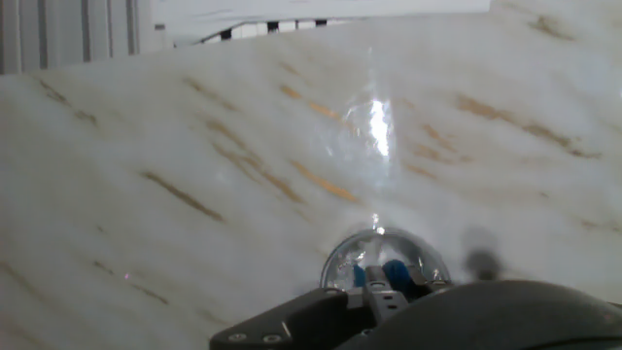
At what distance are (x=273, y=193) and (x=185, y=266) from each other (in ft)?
0.344

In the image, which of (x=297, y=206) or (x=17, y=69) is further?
(x=17, y=69)

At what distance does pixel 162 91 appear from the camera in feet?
1.354

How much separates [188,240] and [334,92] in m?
0.190

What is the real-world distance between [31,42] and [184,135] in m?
0.181

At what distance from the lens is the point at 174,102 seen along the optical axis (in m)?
0.411

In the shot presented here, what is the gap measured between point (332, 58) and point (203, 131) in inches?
5.38

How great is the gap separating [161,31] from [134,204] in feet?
0.540

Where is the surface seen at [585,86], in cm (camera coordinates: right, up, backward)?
(23.3, 7.9, -38.3)

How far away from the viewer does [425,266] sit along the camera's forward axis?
38.5cm

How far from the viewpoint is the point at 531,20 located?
0.390 metres

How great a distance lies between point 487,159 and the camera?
386 mm

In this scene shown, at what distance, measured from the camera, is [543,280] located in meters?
0.377

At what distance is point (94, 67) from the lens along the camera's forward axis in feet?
1.377

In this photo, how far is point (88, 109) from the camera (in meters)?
0.418

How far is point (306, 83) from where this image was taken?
0.402 meters

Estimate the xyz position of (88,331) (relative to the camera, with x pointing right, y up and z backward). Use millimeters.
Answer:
(-211, -143, -408)

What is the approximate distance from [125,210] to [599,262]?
42.0 cm

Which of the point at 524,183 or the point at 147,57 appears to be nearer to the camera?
the point at 524,183

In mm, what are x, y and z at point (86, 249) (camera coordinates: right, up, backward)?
(-215, -68, -411)
